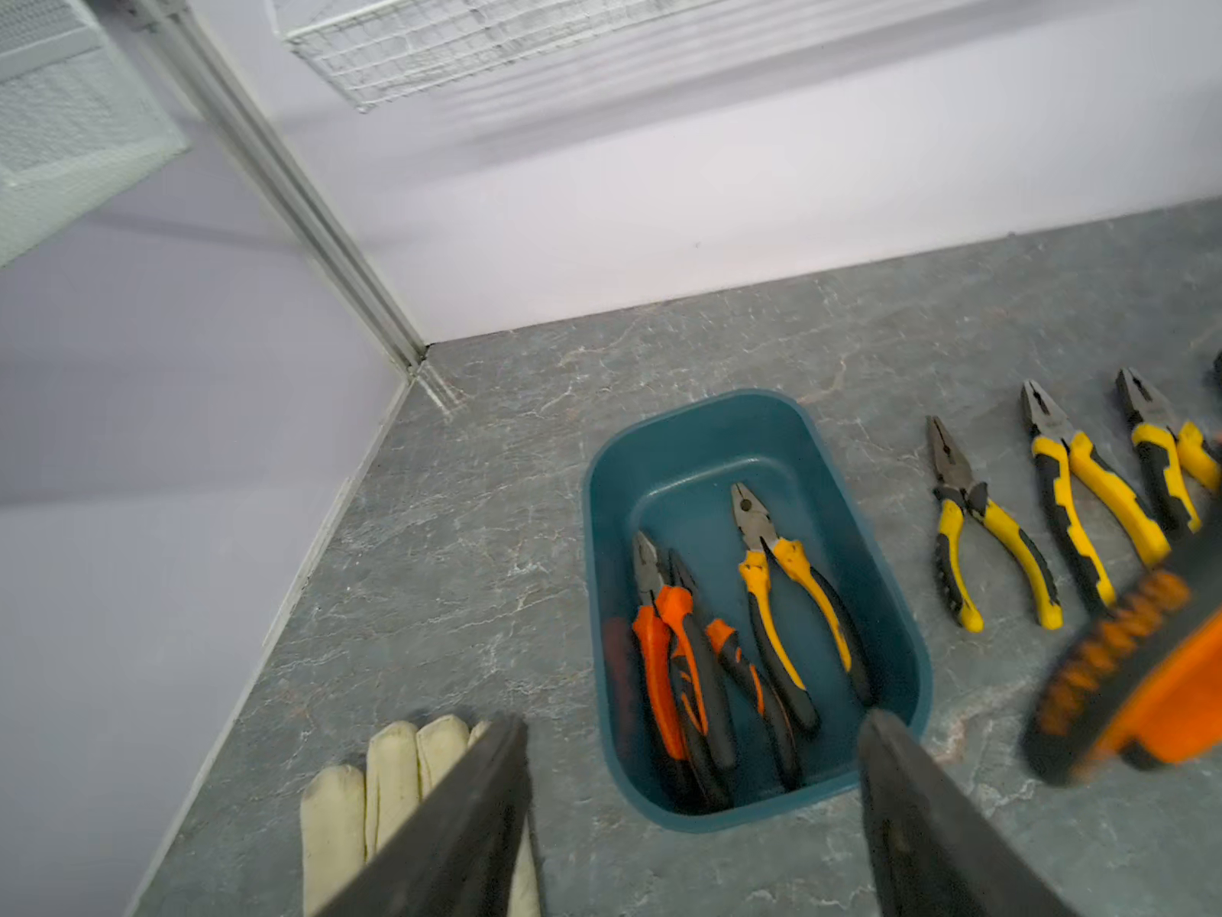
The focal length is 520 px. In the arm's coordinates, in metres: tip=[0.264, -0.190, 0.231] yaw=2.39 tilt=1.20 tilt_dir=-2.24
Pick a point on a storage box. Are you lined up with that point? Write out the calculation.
Storage box: at (742, 422)
Spot straight below the gripper: (777, 864)
Gap right in the picture ≈ 0.009 m (as if seen from straight overhead; perspective puts the point's pixel left of the landing spot)
Gap up in the picture ≈ 0.253 m
Picture right, in the arm's axes = (cos(yaw), sin(yaw)) = (cos(2.39), sin(2.39)) = (-0.731, 0.683)
Picture up, in the arm's axes = (-sin(yaw), cos(yaw)) = (-0.683, -0.731)
Move = gap right × picture right + gap up × picture up = 0.009 × (-0.731, 0.683) + 0.253 × (-0.683, -0.731) = (-0.179, -0.179) m
Target = tip + move = (0.264, -0.190) + (-0.179, -0.179) = (0.085, -0.369) m
Distance to move = √((-0.179)² + (-0.179)²) = 0.253 m
Lined up (within 0.02 m)? 0.253 ≥ 0.02, so no
